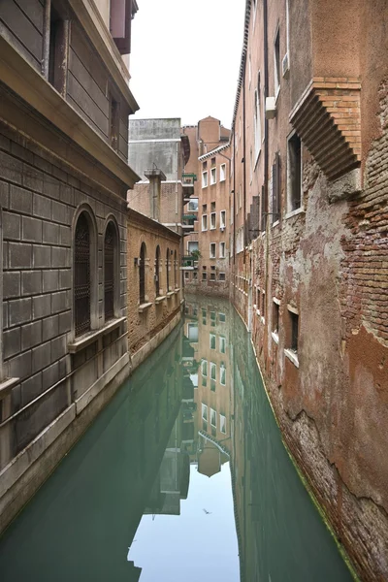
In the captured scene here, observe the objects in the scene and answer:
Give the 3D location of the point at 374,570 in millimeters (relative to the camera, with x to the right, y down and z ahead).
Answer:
(1386, 2144, 3213)

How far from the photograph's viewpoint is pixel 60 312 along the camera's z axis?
19.4ft

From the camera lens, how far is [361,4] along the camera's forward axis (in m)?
3.90

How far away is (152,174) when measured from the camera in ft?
57.5

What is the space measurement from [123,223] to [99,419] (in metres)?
4.48

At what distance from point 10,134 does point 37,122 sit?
2.19 feet

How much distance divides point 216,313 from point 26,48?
20.7 m

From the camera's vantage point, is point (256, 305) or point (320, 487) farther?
point (256, 305)

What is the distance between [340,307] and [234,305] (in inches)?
926

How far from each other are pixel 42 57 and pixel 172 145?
18.7 m

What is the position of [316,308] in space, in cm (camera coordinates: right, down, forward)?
(147, 21, 502)

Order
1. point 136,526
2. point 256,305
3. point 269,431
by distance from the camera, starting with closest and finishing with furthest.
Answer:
point 136,526 → point 269,431 → point 256,305

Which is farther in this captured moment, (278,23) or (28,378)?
(278,23)

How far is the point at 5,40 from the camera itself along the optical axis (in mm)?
3723

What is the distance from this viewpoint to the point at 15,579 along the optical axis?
11.9 ft

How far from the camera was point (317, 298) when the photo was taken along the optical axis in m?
4.99

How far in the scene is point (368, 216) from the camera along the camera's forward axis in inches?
144

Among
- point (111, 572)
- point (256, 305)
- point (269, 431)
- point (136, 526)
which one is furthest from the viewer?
point (256, 305)

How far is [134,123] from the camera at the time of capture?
23.2 metres

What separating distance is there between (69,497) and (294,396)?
3.23 meters

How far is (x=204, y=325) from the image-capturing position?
66.9 ft

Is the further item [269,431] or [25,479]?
[269,431]

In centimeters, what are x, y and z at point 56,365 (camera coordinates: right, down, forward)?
(-187, 101, 570)
